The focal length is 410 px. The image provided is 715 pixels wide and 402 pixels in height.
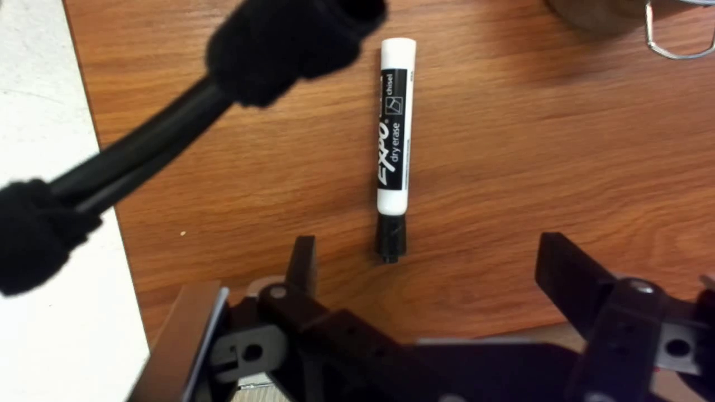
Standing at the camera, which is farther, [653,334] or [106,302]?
[106,302]

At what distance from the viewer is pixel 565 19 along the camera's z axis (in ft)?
0.743

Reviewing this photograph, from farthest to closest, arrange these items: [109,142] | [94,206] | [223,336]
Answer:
[109,142] > [223,336] > [94,206]

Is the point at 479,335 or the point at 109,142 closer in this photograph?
the point at 109,142

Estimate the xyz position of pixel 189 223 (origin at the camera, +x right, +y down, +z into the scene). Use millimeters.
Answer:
(-96, 12, 233)

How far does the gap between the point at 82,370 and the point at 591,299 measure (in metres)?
0.274

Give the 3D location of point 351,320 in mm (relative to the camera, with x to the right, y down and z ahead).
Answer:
(-2, 28, 97)

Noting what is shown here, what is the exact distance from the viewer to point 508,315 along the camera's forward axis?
25.3 centimetres

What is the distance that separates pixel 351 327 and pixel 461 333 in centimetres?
18.0

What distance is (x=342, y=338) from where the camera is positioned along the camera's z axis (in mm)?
90

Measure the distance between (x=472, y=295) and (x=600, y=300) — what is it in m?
0.126

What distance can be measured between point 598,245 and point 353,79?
6.99 inches

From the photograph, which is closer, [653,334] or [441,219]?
[653,334]

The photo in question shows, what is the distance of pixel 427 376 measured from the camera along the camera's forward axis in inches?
3.01

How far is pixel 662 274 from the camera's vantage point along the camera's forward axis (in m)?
0.254

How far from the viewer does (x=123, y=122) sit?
222 mm

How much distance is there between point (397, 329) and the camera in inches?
9.86

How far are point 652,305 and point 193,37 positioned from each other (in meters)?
0.231

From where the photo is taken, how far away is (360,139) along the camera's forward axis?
0.764ft

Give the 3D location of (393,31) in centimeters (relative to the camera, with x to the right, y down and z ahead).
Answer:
(1.9, -9.5, 22.7)

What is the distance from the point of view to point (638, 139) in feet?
0.797

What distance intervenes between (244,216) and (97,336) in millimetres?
114

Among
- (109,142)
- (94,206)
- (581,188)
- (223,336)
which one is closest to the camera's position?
(94,206)
